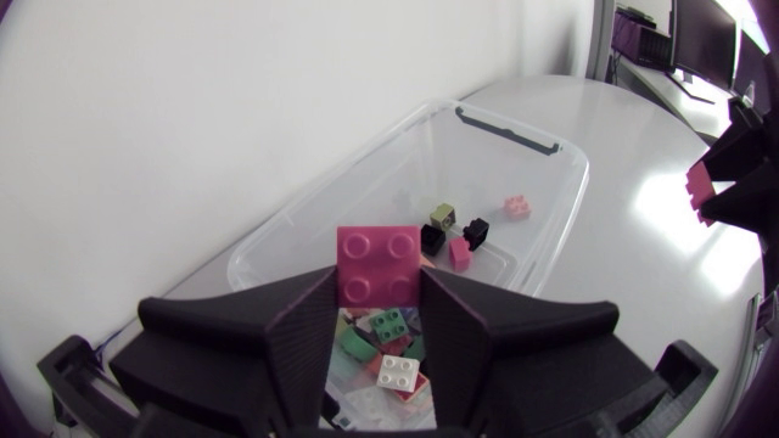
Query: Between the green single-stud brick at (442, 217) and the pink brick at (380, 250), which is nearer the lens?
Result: The pink brick, by the look of it.
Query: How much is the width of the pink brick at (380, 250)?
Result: It's about 3.0 centimeters across.
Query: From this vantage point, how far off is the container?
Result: Around 31.9 centimeters.
